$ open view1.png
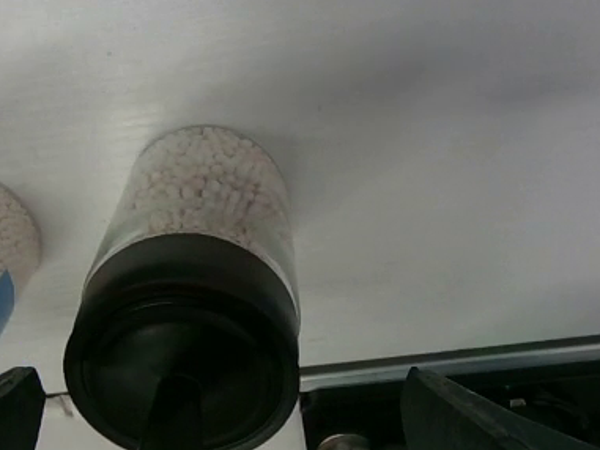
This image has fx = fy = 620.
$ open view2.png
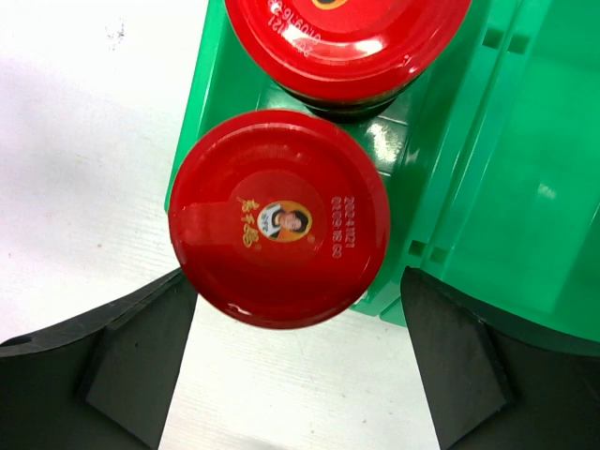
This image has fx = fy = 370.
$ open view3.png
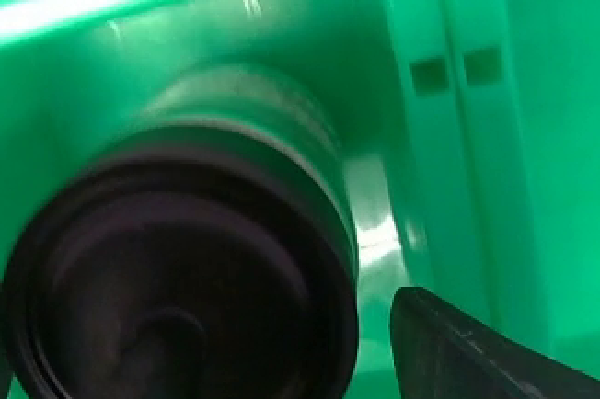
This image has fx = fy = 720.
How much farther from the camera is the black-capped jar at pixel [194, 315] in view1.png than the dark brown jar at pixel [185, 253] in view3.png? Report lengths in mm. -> 34 mm
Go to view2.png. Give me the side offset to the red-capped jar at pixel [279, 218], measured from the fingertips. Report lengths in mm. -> left: 5 mm
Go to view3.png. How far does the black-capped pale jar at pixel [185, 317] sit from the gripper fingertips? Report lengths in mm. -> 35 mm
